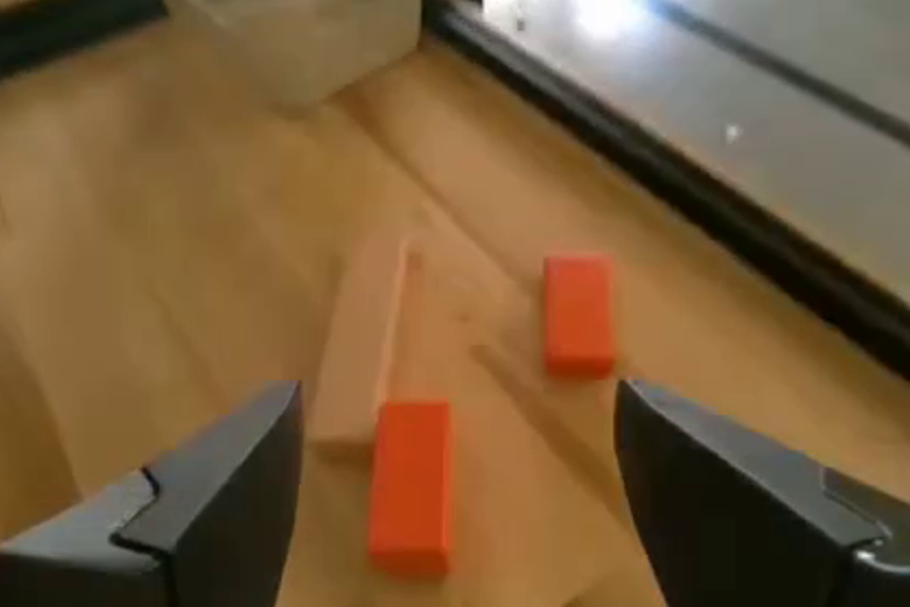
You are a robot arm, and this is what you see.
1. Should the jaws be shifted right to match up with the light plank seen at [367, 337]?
no
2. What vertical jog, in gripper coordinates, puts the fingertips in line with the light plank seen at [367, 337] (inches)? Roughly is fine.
down by 3 inches
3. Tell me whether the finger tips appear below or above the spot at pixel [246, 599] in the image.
above
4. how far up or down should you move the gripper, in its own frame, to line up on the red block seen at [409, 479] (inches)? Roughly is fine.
down by 4 inches
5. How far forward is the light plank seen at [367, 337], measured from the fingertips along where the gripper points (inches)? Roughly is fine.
around 8 inches
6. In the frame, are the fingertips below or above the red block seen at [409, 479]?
above
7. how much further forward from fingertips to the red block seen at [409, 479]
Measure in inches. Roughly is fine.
around 5 inches
